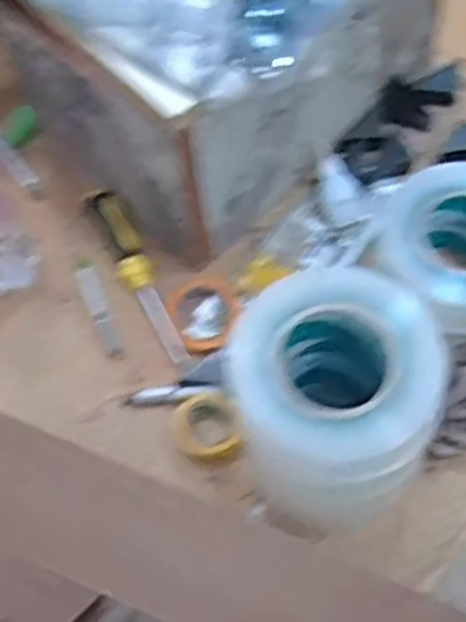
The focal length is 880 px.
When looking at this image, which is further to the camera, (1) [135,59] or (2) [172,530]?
(1) [135,59]

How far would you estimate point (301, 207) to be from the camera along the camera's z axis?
0.839 metres

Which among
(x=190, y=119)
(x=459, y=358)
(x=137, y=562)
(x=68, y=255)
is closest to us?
(x=137, y=562)

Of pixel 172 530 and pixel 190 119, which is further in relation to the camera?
pixel 190 119

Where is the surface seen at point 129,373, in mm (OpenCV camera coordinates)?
(-91, 54, 771)

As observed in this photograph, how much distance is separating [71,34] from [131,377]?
290 mm

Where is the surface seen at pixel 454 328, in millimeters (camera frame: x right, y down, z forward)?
(178, 14, 726)

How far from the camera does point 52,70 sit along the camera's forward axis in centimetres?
73.3

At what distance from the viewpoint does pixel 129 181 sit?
31.10 inches

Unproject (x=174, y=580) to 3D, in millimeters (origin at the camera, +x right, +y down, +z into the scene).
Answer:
(-27, 125, 409)

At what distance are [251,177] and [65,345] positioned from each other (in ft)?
0.744

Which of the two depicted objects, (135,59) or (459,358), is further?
(459,358)

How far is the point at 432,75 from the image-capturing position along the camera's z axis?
88.1 centimetres

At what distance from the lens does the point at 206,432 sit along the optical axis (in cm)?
73.0

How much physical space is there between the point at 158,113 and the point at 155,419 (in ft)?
0.843

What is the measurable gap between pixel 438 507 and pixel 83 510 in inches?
14.68

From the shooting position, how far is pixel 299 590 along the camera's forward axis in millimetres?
419

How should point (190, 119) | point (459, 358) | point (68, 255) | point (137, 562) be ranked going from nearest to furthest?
point (137, 562) < point (190, 119) < point (459, 358) < point (68, 255)

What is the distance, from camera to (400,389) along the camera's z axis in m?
0.606

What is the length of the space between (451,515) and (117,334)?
32.3cm

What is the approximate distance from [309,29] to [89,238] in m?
0.293

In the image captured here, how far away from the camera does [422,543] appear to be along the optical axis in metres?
0.688

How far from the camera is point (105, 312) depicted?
2.656ft
